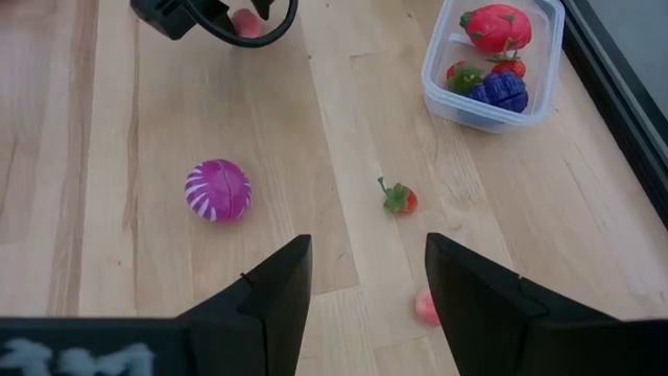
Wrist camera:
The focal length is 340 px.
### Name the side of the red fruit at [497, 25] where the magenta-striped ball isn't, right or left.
Right

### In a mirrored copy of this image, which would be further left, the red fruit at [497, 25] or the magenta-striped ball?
The red fruit

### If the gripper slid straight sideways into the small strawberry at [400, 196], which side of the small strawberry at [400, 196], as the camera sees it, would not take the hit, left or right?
Right

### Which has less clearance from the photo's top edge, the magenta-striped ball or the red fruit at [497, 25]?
The red fruit

